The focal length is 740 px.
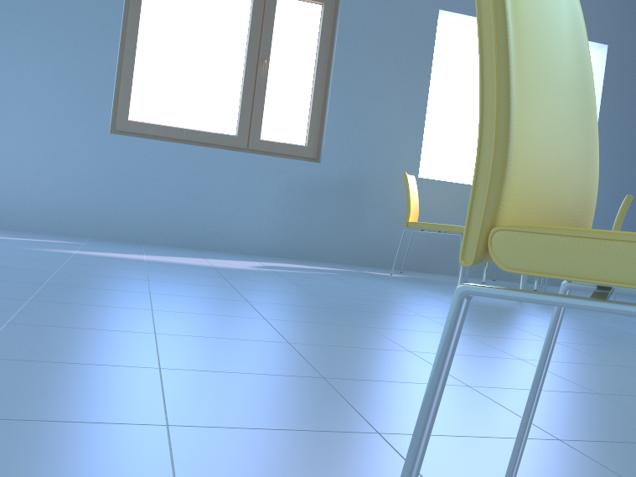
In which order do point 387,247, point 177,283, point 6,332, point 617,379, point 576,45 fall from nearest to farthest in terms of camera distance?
point 576,45 → point 6,332 → point 617,379 → point 177,283 → point 387,247

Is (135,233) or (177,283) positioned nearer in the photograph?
(177,283)

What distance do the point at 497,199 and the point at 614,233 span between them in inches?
4.2

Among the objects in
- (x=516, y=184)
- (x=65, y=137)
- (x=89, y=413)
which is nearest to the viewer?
(x=516, y=184)

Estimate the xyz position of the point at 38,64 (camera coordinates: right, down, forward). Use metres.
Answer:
(-1.82, -1.13, 4.90)

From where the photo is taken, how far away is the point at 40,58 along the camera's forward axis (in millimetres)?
4904

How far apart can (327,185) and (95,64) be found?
5.82ft

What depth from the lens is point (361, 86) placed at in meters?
5.42

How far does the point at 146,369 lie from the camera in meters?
1.54

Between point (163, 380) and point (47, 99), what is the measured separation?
3.95m

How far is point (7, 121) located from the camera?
488cm

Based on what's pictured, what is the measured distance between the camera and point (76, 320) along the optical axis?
199cm

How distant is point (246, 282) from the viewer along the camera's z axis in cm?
345

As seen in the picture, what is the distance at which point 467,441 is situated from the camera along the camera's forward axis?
50.3 inches

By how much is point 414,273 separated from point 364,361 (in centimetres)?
355

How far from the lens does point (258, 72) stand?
208 inches

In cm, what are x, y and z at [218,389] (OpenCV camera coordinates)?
(-19, 29, 144)

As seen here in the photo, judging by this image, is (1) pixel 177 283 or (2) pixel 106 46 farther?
(2) pixel 106 46

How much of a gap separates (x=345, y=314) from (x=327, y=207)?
2.74m

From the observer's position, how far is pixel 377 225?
18.1 feet

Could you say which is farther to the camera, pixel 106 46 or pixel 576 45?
pixel 106 46

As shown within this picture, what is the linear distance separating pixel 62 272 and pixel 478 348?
1668mm

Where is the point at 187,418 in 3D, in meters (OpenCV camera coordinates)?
(-0.21, 0.29, 1.23)
